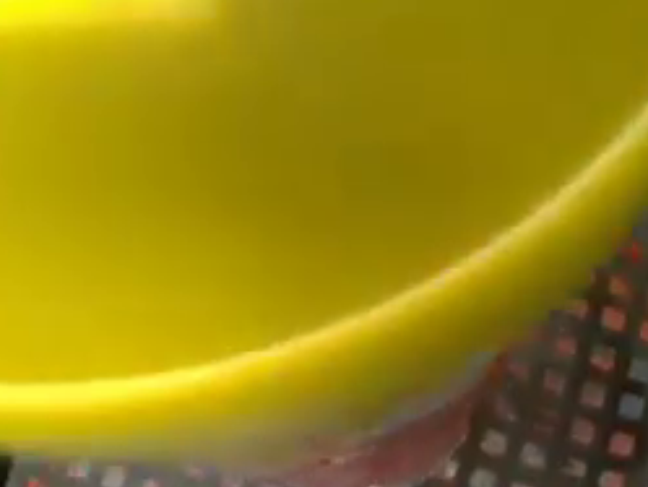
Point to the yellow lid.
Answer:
(160, 97)

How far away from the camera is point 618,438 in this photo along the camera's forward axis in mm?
235

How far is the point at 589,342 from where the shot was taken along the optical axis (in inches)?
9.51

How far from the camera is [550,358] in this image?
24.2cm

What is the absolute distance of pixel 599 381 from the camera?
23.9 cm
